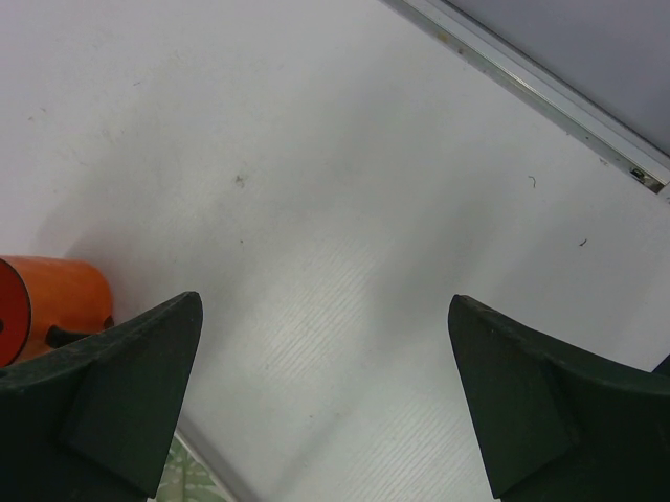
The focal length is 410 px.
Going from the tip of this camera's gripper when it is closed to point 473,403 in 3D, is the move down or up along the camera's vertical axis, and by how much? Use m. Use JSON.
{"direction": "down", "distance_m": 0.028}

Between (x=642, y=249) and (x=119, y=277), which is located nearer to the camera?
(x=642, y=249)

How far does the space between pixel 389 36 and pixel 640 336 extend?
281 mm

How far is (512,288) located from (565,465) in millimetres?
229

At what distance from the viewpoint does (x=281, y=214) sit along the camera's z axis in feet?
1.089

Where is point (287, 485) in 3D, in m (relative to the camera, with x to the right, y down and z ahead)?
(-0.035, 0.183, 0.316)

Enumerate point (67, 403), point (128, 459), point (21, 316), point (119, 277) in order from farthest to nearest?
point (119, 277) > point (21, 316) > point (128, 459) > point (67, 403)

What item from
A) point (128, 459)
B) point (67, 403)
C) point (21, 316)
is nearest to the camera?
point (67, 403)

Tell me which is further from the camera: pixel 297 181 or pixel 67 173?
pixel 67 173

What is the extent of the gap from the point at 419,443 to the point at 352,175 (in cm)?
20.6

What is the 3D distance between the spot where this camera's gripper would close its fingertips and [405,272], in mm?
168

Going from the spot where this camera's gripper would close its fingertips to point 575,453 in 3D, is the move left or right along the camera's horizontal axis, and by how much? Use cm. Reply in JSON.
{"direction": "right", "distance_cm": 4.7}

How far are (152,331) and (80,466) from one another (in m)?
0.036

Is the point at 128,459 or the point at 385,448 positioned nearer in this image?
the point at 128,459

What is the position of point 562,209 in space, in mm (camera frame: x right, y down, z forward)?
(161, -28, 286)

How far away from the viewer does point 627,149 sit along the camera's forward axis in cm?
28.7

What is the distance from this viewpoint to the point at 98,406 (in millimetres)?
83

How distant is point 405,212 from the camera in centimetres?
31.0

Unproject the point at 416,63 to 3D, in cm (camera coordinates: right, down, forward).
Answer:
(6.4, -14.4, 31.6)

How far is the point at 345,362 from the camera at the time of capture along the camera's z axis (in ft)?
1.026

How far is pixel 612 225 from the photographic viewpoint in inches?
10.95

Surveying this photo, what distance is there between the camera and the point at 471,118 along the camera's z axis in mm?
303

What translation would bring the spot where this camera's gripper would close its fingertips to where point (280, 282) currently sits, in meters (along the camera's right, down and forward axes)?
(-0.039, 0.008, 0.179)

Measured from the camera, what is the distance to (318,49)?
0.334m

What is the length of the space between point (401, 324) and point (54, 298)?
0.253m

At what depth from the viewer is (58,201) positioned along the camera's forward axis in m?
0.382

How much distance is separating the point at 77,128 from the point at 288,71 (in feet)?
0.687
